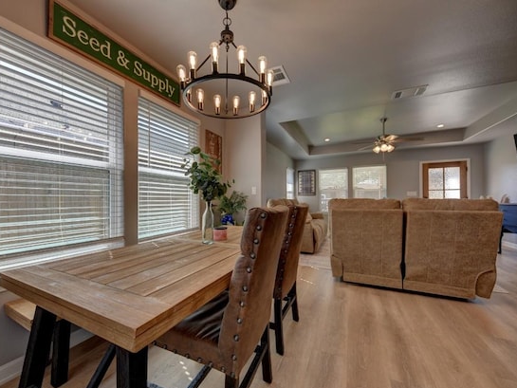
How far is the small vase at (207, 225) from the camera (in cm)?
168.6
